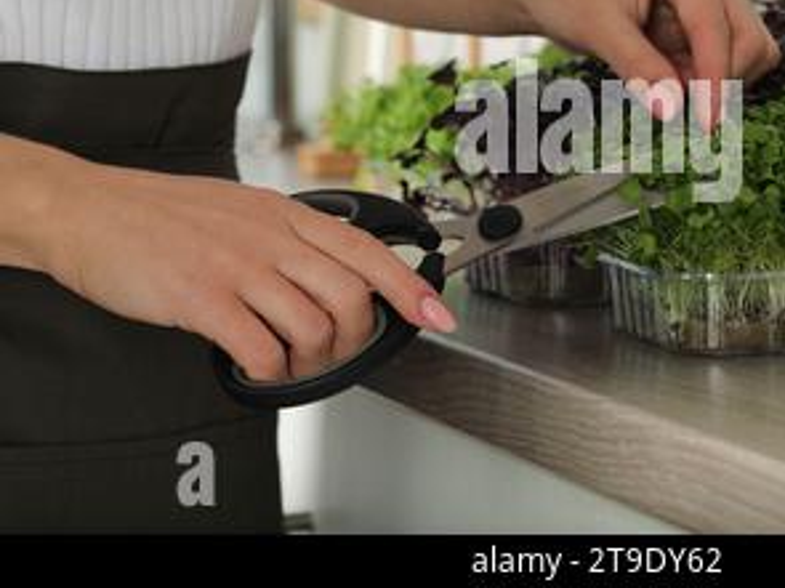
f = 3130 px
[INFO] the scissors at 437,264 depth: 114.2 centimetres
